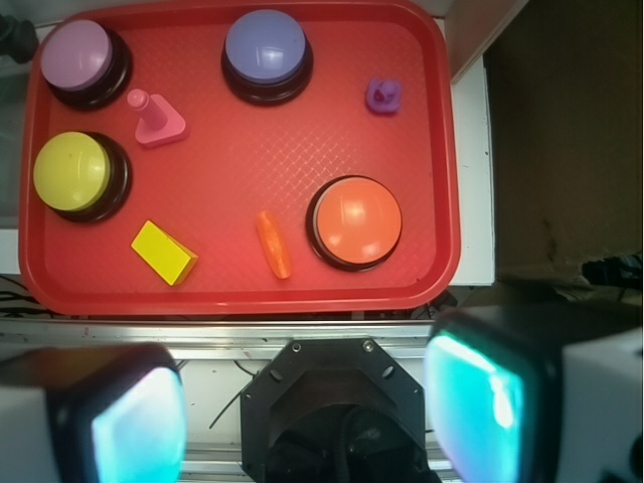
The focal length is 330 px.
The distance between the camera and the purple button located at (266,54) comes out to 28.3 cm.
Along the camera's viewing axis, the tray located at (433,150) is 31.5 cm out.
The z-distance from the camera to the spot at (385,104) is 30.4 cm.
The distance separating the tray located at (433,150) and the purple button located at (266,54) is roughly 17.7 cm.
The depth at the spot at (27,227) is 29.2 cm.
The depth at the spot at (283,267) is 29.2 cm.
